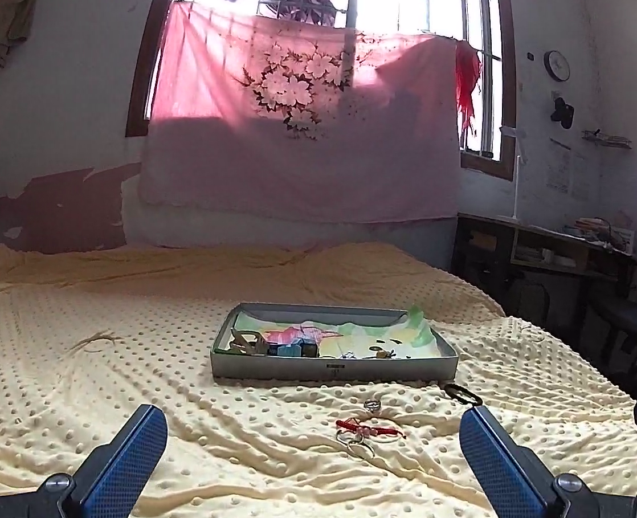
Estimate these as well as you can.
From where the camera stands, is the spot at column 388, row 356 or the spot at column 37, row 385 closer? Format: JSON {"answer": "spot at column 37, row 385"}
The spot at column 318, row 436 is how far from the camera? Give it in m. Format: JSON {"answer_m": 0.30}
Next, the distance between the spot at column 388, row 356 and the spot at column 269, row 47. Give it in m. Format: JSON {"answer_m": 1.33}
Estimate how far from the lens the spot at column 350, row 216 is. Give it in m. Format: JSON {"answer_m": 1.40}
Let me know the depth of the spot at column 269, row 47. Give it in m. Format: JSON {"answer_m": 1.27}
